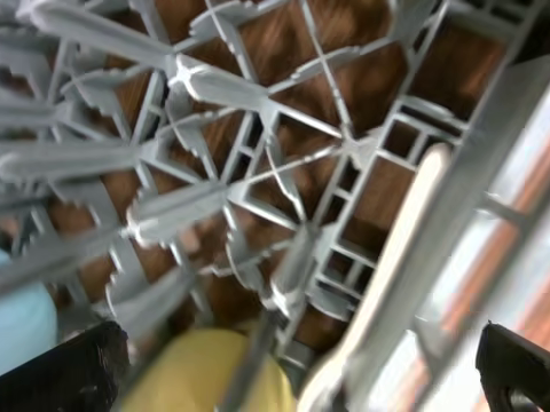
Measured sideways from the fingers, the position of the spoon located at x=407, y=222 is 0.052 meters to the right.
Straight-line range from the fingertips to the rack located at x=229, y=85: 0.088 meters.
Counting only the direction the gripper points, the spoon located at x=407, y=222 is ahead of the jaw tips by 0.094 meters.
